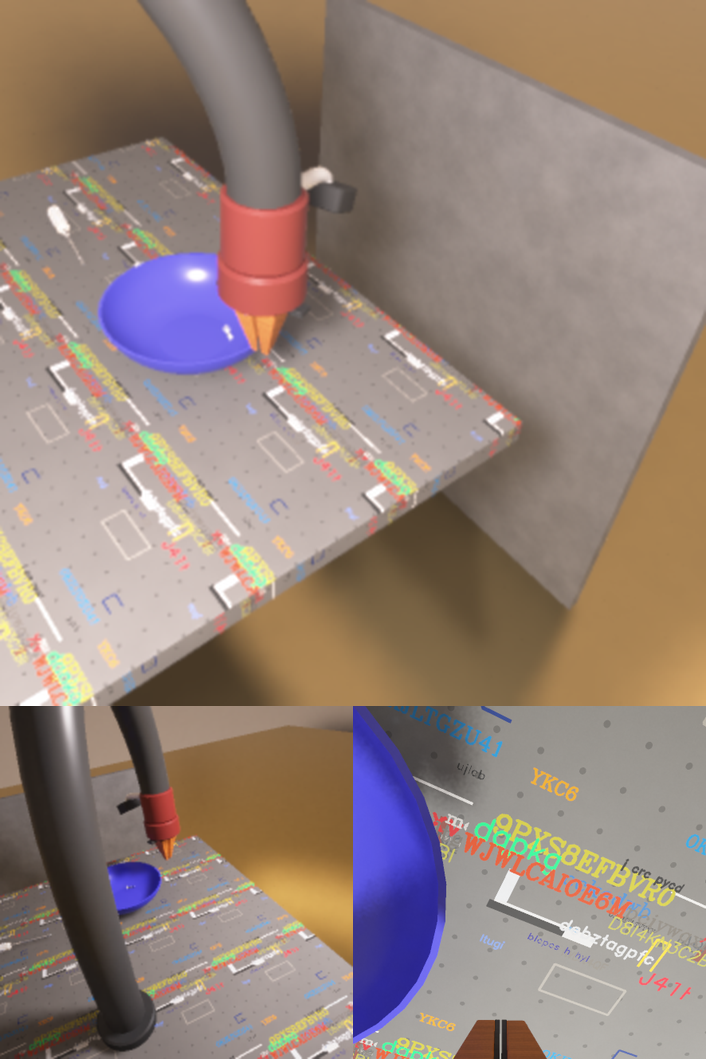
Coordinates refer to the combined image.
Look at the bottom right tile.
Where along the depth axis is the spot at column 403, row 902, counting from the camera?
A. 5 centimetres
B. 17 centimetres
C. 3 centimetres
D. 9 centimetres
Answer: B. 17 centimetres
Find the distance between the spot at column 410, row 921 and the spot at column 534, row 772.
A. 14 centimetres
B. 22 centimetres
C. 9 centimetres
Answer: C. 9 centimetres
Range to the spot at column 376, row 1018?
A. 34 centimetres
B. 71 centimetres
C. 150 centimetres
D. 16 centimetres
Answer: D. 16 centimetres
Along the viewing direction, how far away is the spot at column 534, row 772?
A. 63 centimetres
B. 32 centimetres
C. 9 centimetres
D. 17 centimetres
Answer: D. 17 centimetres
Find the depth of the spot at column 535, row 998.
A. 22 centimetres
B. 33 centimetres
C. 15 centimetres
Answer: A. 22 centimetres
